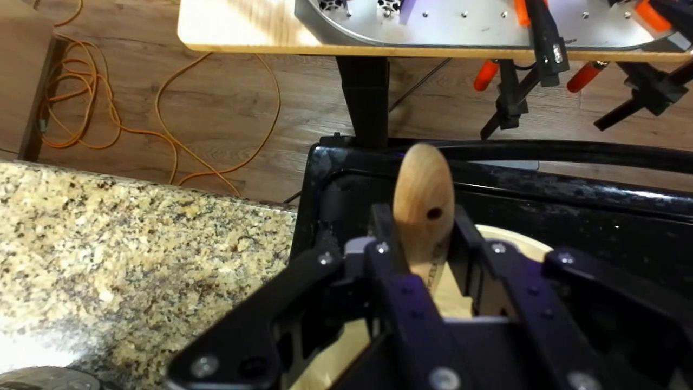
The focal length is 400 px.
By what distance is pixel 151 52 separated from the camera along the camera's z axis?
1.412 metres

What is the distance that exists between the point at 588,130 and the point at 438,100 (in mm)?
478

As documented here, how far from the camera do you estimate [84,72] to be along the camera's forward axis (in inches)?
55.89

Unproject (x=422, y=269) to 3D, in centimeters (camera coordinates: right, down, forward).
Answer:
(3.1, 3.1, 16.9)

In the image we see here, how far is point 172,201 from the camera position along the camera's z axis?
0.452 metres

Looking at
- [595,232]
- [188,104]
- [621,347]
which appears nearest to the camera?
[621,347]

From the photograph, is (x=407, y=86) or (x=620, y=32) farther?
(x=407, y=86)

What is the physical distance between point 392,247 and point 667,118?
150.2cm

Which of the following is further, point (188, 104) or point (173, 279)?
point (188, 104)

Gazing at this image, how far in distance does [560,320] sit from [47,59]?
1.753m

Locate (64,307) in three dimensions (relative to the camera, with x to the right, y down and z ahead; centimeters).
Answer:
(-31.9, 12.5, 44.6)

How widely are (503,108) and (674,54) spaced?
167 mm

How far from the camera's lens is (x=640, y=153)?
1.413 ft

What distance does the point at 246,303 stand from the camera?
0.100m

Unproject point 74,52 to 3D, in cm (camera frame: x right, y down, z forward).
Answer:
(-98.8, -51.8, 143.4)

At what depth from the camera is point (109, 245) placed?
45.1cm

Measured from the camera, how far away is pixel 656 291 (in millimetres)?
105

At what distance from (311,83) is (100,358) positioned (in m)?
1.083

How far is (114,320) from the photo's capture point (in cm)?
43.9

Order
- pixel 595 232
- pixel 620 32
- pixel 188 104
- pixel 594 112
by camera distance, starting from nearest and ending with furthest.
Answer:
1. pixel 595 232
2. pixel 620 32
3. pixel 594 112
4. pixel 188 104

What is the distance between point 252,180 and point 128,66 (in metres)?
0.621

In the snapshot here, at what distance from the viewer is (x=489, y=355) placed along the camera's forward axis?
86 mm

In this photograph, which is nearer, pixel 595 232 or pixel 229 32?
pixel 595 232
